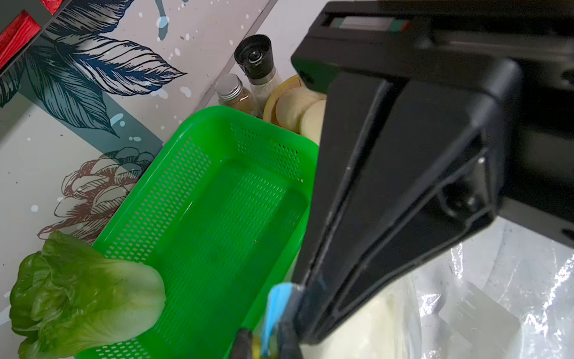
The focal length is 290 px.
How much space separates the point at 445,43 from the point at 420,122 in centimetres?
2.5

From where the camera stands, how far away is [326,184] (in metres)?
0.093

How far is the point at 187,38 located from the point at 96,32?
0.188 metres

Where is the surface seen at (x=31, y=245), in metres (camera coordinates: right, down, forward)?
(-0.428, 0.104, 0.451)

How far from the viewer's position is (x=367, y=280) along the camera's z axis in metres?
0.094

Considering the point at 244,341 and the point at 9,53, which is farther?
the point at 9,53

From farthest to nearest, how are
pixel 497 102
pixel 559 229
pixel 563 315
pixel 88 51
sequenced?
pixel 88 51 → pixel 563 315 → pixel 559 229 → pixel 497 102

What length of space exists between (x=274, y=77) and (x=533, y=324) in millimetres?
450

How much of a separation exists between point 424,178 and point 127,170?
0.601m

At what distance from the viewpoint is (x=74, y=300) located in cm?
30.1

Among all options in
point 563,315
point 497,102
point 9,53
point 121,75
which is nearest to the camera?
point 497,102

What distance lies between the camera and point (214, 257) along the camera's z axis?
45.9 centimetres

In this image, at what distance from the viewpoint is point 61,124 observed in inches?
17.26

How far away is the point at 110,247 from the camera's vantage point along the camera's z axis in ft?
1.372

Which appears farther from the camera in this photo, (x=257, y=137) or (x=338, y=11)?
(x=257, y=137)

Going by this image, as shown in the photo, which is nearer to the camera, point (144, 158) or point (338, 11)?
point (338, 11)

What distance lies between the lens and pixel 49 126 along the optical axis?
0.424 m

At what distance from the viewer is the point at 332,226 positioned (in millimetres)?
90

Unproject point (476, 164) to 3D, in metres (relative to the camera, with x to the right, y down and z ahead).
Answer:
(0.050, -0.004, 0.083)

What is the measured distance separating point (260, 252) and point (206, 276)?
3.70 inches

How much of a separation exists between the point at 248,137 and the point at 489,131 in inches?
16.16

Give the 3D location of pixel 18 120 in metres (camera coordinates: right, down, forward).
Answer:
(-0.393, -0.080, 0.388)

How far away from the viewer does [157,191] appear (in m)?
0.454
